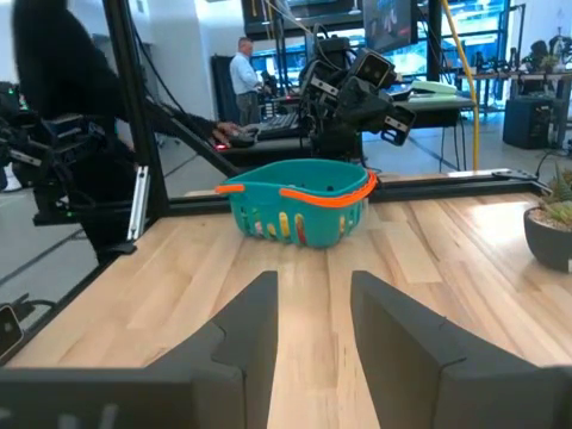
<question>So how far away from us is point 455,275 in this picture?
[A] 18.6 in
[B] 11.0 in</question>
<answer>[A]</answer>
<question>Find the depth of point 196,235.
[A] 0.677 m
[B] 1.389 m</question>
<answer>[A]</answer>
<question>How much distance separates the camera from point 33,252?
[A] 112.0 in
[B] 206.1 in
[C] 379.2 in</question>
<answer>[A]</answer>
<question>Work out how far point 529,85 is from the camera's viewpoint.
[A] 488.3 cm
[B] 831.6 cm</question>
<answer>[A]</answer>
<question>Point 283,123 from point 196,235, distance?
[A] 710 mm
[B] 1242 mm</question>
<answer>[A]</answer>
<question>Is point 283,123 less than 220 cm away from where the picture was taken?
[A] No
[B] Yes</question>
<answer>[B]</answer>
